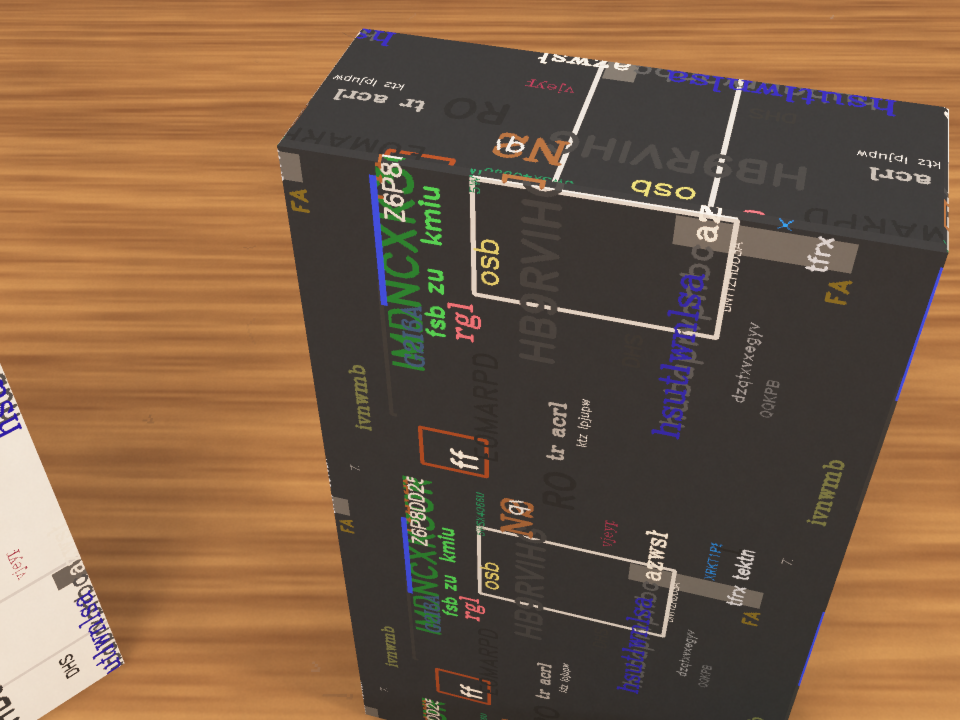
### Which is the far one, the spot at (934, 215) or the box at (600, 368)? Use a full sentence.
For the spot at (934, 215) versus the box at (600, 368), the deeper object is the box at (600, 368).

### How far from the camera would you say the spot at (925, 516) is (millimeters)? No need to be exact. Use a full sentence.
The depth of the spot at (925, 516) is 323 mm.

### Range to the spot at (585, 144) (millimeters)? No need to be exact. Use a full sentence.
The distance between the lens and the spot at (585, 144) is 167 mm.

### From where this photo was taken, how far away is the spot at (138, 542) (millimeters)? No need to be exact. Use a full sentence.
The distance from the camera to the spot at (138, 542) is 320 mm.

### How far does the spot at (898, 221) lie from the point of view of this shot (millimeters)? No need to be exact. Use a full sentence.
Relative to the camera, the spot at (898, 221) sits at a depth of 153 mm.

